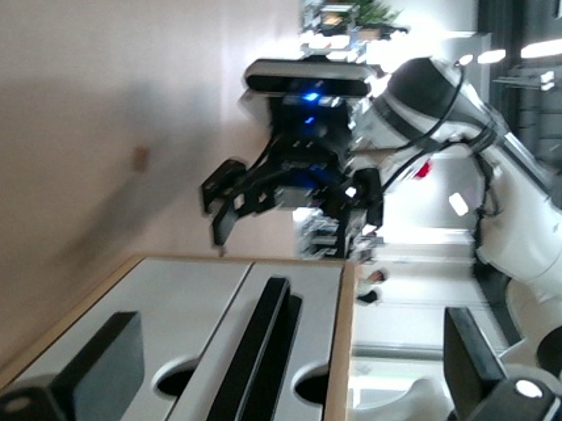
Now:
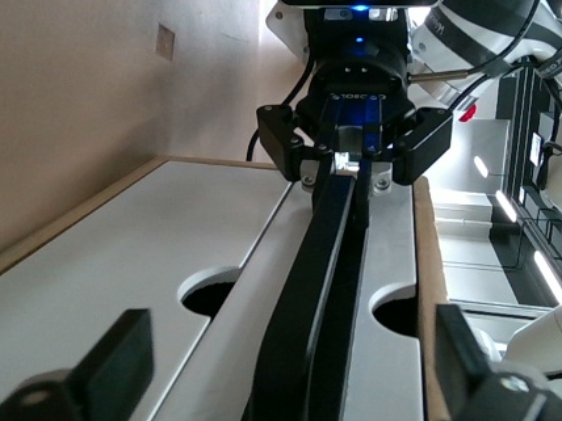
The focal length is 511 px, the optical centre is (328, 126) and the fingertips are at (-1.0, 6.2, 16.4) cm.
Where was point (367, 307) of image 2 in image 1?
[289, 384]
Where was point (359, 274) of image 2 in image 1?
[287, 357]
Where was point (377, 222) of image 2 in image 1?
[309, 309]
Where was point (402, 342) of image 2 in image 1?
[310, 412]
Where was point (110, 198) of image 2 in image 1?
[98, 299]
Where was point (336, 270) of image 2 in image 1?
[265, 355]
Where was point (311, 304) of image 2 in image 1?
[244, 382]
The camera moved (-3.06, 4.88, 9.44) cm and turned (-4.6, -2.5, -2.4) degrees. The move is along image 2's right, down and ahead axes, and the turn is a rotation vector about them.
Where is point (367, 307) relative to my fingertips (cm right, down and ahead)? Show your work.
In image 1: (289, 384)
Lens distortion: small
Corrected for the turn = (289, 384) rotated by (4.6, 2.5, 2.4) degrees = (303, 333)
Parallax in x = 303 - 367 = -64 px
Pixels from centre = 303 - 328 = -25 px
Depth = (focal length * move right - pixels from centre * move ahead) / parallax = (511 * (-3.06) - (-25) * 9.44) / (-64) = (-1563.66 - (-236)) / (-64) = -1327.66 / (-64) = 20.7 cm
Right of the camera = (x - centre x) * depth / focal length = (367 - 328) * 20.7 / 511 = 1.6 cm
Down from the camera = (y - centre y) * depth / focal length = (307 - 126) * 20.7 / 511 = 7.3 cm
Offset = (right, down, depth) - fingertips = (1.6, 7.3, 20.7) - (-1.0, 6.2, 16.4) = (2.6, 1.1, 4.3) cm
If I closed now, would that point be between the fingertips? no
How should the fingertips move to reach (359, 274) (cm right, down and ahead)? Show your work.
In image 1: (287, 357)
Lens distortion: small
Corrected for the turn = (287, 357) rotated by (4.6, 2.5, 2.4) degrees = (302, 307)
Parallax in x = 302 - 359 = -57 px
Pixels from centre = 302 - 328 = -26 px
Depth = (focal length * move right - pixels from centre * move ahead) / parallax = (511 * (-3.06) - (-26) * 9.44) / (-57) = (-1563.66 - (-245.44)) / (-57) = -1318.22 / (-57) = 23.1 cm
Right of the camera = (x - centre x) * depth / focal length = (359 - 328) * 23.1 / 511 = 1.4 cm
Down from the camera = (y - centre y) * depth / focal length = (274 - 126) * 23.1 / 511 = 6.7 cm
Offset = (right, down, depth) - fingertips = (1.4, 6.7, 23.1) - (-1.0, 6.2, 16.4) = (2.4, 0.5, 6.7) cm
If I closed now, would that point be between the fingertips? no
